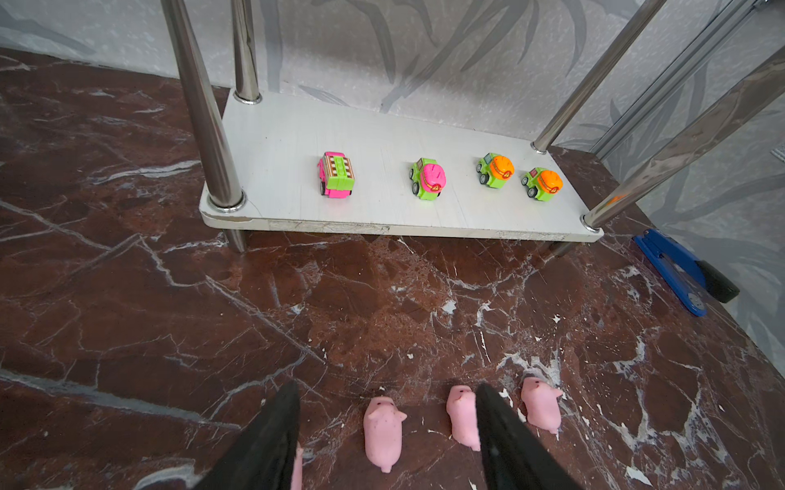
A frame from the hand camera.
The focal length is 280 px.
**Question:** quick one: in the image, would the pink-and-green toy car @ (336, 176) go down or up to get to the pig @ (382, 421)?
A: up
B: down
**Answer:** B: down

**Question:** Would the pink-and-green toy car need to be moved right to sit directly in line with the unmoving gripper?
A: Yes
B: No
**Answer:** A: Yes

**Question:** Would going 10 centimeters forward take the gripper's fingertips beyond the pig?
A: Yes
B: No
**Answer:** A: Yes

